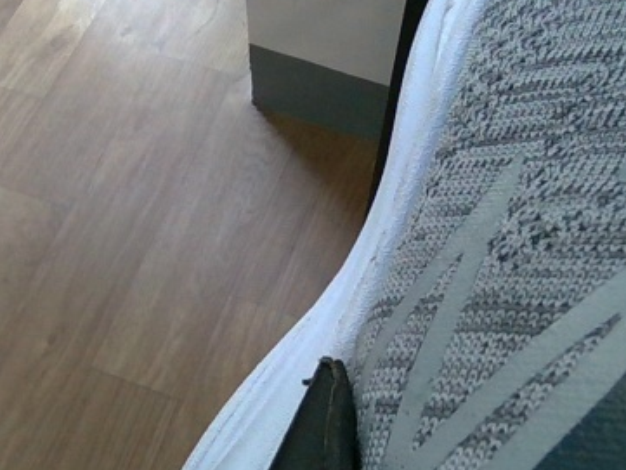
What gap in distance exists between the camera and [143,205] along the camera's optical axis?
75.4 cm

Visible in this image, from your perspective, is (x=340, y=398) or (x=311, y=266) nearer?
(x=340, y=398)

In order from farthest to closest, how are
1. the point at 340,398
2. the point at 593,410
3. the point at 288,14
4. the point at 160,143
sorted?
the point at 160,143 → the point at 288,14 → the point at 340,398 → the point at 593,410

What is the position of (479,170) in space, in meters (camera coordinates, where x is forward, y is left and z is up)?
(0.100, -0.024, 0.009)

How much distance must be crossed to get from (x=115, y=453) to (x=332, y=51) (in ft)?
1.419

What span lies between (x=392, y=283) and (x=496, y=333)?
0.023 meters

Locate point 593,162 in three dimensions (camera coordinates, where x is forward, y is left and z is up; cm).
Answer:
(8.6, -3.4, 0.9)

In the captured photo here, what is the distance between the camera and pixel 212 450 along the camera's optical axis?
127 millimetres

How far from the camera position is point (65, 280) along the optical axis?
2.342 ft

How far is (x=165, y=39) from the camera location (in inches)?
33.61

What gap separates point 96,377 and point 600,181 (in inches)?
25.60

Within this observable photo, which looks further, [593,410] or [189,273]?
[189,273]

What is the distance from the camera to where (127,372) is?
2.199ft

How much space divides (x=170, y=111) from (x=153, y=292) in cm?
22.7

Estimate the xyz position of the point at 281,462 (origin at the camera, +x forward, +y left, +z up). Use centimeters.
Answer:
(7.8, 0.4, -2.6)

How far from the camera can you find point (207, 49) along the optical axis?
847mm

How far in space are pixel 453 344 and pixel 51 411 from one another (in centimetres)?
64.9

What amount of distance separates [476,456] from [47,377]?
0.667 meters

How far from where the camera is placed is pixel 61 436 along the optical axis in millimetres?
643

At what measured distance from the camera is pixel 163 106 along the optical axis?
812mm

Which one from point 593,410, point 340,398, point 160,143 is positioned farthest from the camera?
point 160,143

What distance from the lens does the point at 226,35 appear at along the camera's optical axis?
0.856 meters
